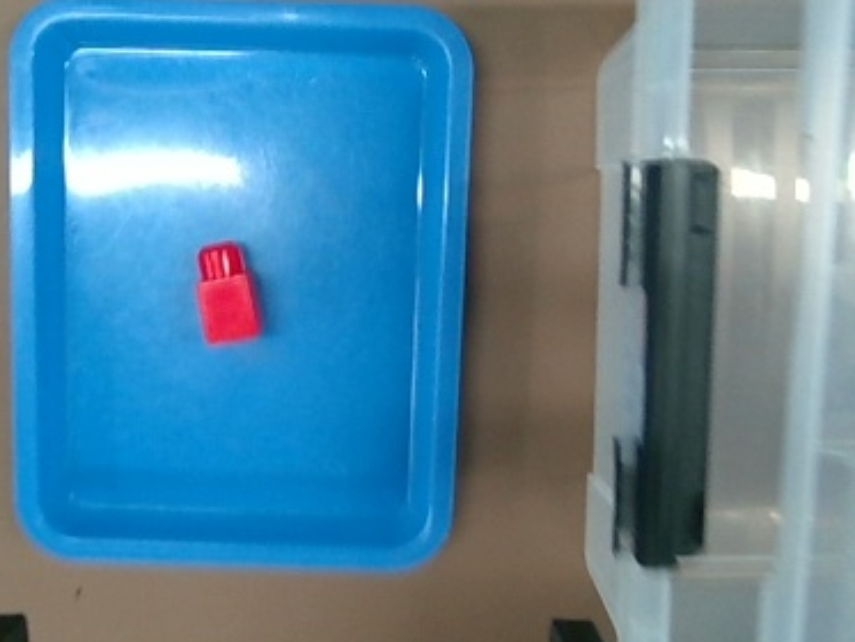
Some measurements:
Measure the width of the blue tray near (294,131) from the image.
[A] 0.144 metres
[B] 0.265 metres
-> B
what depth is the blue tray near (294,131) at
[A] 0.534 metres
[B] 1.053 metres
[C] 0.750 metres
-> A
